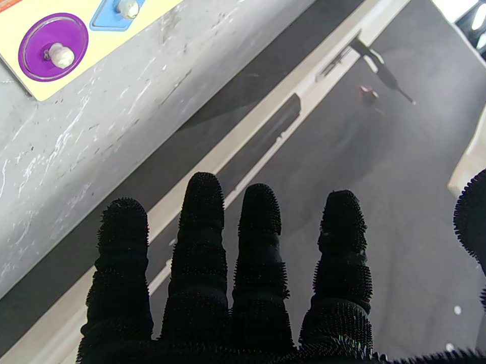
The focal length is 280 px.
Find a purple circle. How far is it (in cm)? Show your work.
Position in the image: (52, 48)
Edges: (25, 74), (80, 20)
Size in pixels = √((80 - 25)² + (74 - 20)²) = 77 px
Real size ≈ 4.9 cm
Distance = focal length · real size / size in pixels = 280 · 4.9 / 77 = 17.8 cm
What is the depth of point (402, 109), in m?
0.770
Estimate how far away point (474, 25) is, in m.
3.243
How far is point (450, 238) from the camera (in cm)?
73.1
